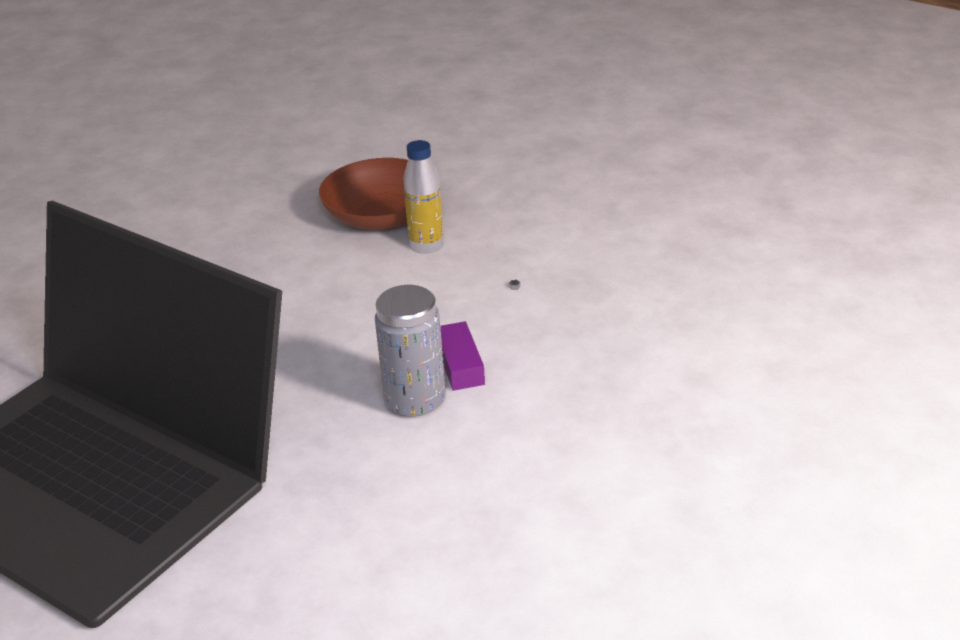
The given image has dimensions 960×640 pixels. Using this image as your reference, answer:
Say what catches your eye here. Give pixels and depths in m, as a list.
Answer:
- laptop (132,415): 1.457 m
- bowl (367,193): 1.849 m

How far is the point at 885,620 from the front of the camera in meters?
1.191

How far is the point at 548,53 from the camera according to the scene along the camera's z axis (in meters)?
2.220

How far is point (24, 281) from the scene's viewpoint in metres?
1.721

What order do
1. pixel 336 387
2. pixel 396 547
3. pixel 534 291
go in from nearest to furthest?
1. pixel 396 547
2. pixel 336 387
3. pixel 534 291

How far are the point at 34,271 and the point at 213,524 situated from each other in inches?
23.20

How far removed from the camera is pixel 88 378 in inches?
58.51

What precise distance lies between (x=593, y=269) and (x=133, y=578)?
70.2cm

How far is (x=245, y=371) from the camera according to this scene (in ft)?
4.398

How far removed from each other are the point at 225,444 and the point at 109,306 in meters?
0.206

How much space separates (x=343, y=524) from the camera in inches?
52.16

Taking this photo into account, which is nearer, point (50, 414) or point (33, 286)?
point (50, 414)

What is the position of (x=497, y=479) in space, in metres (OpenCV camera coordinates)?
(0.018, 0.164, 1.368)

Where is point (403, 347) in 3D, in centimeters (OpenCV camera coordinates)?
(-8.0, 2.9, 139.7)

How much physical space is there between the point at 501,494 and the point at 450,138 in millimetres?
783

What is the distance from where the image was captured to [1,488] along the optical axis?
137.6cm

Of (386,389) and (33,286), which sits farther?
(33,286)

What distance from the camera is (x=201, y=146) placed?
2.006m
